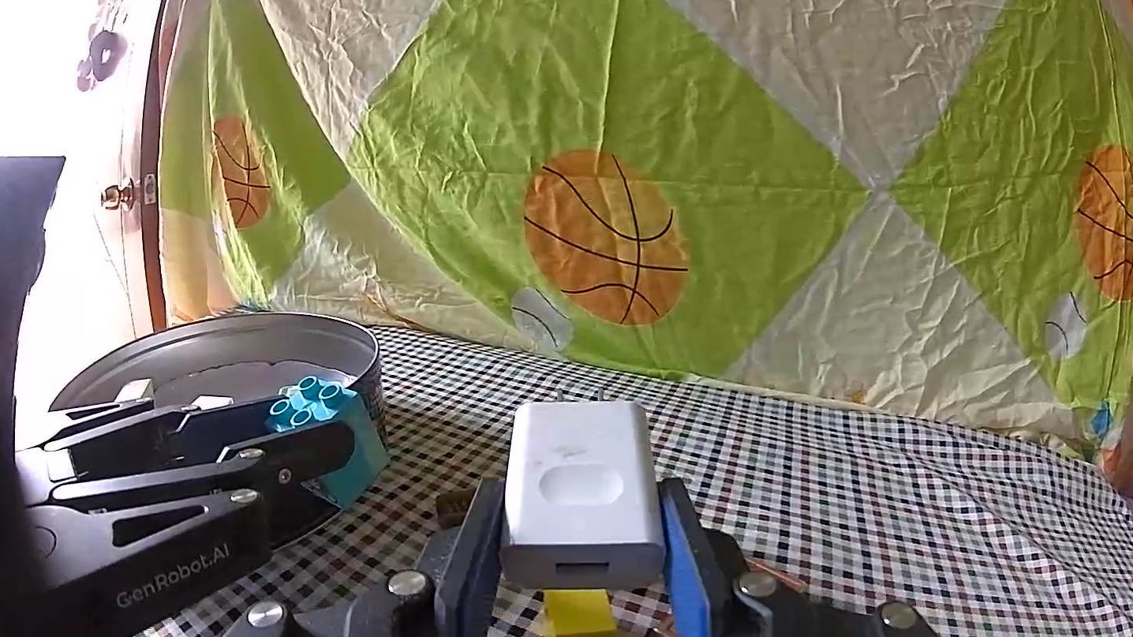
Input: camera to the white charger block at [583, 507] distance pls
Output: 10.6 cm
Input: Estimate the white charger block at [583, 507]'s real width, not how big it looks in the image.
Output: 3.5 cm
